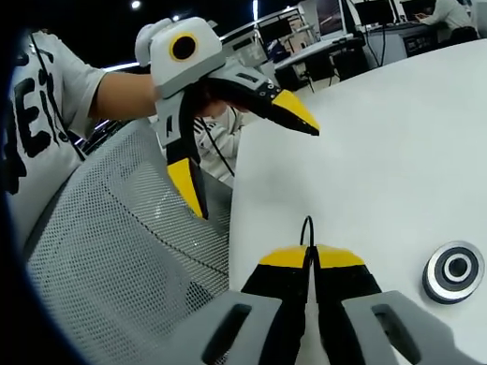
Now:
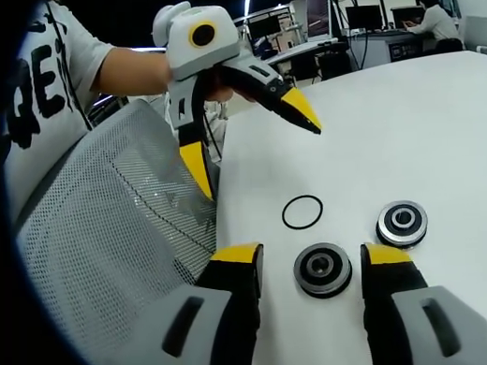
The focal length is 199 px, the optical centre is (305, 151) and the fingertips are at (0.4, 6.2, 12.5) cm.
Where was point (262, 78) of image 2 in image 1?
[251, 84]
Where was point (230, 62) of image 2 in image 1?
[217, 73]
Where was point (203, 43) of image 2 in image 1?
[185, 56]
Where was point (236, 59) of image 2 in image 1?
[222, 69]
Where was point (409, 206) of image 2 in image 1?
[461, 248]
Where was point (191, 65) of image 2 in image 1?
[176, 80]
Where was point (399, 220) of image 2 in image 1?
[453, 271]
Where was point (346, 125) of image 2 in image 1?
[361, 127]
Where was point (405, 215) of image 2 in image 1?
[460, 264]
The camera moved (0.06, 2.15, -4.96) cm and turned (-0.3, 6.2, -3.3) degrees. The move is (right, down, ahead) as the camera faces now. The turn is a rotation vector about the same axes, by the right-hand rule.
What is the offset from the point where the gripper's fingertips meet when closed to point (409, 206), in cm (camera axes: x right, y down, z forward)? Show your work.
Same point in image 1: (461, 248)
Lens distortion: too large to triangulate
Depth by eye ≈ 14.3 cm
Right of the camera ≈ 8.6 cm
Down from the camera ≈ 4.5 cm
From the fingertips = (right, down, depth) - fingertips = (8.6, 4.5, 14.3) - (0.4, 6.2, 12.5) = (8.2, -1.7, 1.8) cm
Between the fingers? no
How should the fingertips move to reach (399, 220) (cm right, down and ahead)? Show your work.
Same point in image 1: (453, 271)
Lens distortion: too large to triangulate
Depth by eye ≈ 13.6 cm
Right of the camera ≈ 7.3 cm
Down from the camera ≈ 5.3 cm
From the fingertips = (right, down, depth) - fingertips = (7.3, 5.3, 13.6) - (0.4, 6.2, 12.5) = (6.9, -0.9, 1.1) cm
Between the fingers? no
